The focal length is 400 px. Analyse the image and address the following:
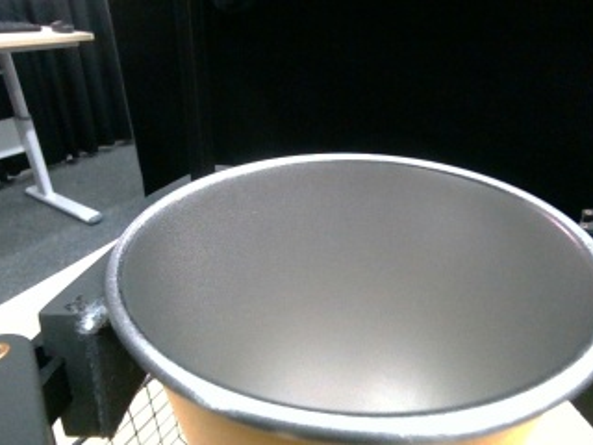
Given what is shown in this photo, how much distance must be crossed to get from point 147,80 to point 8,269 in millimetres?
851

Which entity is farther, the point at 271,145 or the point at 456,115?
the point at 271,145

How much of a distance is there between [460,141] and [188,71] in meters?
0.952

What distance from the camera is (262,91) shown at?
1.338m

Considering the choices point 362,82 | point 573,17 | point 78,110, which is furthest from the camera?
point 78,110

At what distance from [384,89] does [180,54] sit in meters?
0.752

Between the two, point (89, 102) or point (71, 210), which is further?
point (89, 102)

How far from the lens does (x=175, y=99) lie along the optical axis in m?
1.468

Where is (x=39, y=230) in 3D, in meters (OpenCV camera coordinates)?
(-1.071, 0.035, 1.680)

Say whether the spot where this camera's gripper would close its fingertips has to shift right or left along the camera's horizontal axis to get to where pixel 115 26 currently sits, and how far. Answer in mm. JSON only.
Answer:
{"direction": "left", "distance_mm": 569}

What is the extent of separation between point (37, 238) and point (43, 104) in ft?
2.881

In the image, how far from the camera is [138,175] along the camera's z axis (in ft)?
7.037

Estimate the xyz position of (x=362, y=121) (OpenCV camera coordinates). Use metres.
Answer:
(0.192, -0.294, 1.172)

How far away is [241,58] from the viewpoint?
4.371 ft

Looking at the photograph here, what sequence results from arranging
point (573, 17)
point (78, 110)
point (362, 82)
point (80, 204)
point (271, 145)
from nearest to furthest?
point (573, 17) → point (362, 82) → point (271, 145) → point (80, 204) → point (78, 110)

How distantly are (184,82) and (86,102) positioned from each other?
3.690ft

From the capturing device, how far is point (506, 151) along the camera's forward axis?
3.252 feet

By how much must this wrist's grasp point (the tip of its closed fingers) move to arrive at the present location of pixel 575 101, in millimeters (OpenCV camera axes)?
(602, -274, 757)

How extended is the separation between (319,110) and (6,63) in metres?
1.280

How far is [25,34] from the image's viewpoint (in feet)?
4.629

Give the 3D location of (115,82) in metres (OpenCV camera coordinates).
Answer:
(-1.065, -0.825, 2.373)

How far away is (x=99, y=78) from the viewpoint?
2265 mm

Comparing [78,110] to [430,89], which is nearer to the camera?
[430,89]

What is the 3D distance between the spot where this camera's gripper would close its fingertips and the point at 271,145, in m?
1.324

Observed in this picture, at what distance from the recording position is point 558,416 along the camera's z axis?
0.286 m

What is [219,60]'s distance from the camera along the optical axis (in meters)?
1.391
